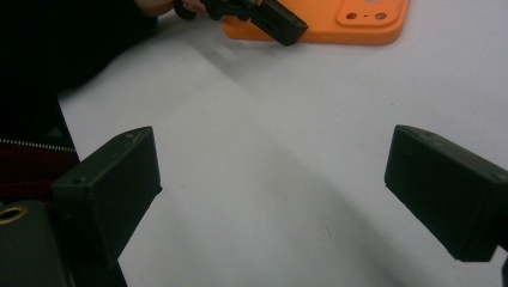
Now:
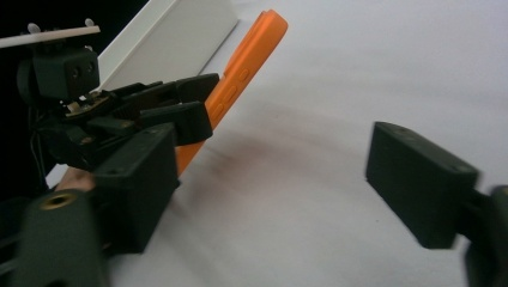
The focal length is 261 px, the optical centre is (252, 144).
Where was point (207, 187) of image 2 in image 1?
[215, 52]
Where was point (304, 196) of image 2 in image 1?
[318, 73]
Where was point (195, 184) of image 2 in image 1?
[202, 49]
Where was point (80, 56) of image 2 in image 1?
out of view
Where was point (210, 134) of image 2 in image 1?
moved
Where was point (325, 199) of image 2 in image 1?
[340, 78]
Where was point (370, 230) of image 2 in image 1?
[380, 109]
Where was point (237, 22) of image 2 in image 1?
out of view
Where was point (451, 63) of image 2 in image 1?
out of view
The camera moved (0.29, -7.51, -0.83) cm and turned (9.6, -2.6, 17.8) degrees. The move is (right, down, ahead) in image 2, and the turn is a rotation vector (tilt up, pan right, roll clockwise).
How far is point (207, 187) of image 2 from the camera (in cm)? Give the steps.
In image 1: (215, 52)
Lens distortion: small
Without the rotation = (215, 52) rotated by (-9.6, 2.6, -17.8) degrees = (210, 112)
Shift in y = 112 − 187 = -75 px
Pixels from centre = 112 − 144 = -32 px
Depth = (focal length × move down − pixels from centre × move ahead) ÷ shift = (261 × (-7.51) − (-32) × (-0.83)) ÷ (-75) = (-1960.11 − 26.56) ÷ (-75) = -1986.67 ÷ (-75) = 26.5 cm
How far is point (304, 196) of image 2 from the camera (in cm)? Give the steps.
In image 1: (318, 73)
Lens distortion: small
Without the rotation = (318, 73) rotated by (-9.6, 2.6, -17.8) degrees = (310, 99)
Shift in y = 99 − 196 = -97 px
Pixels from centre = 99 − 144 = -45 px
Depth = (focal length × move down − pixels from centre × move ahead) ÷ shift = (261 × (-7.51) − (-45) × (-0.83)) ÷ (-97) = (-1960.11 − 37.35) ÷ (-97) = -1997.46 ÷ (-97) = 20.6 cm
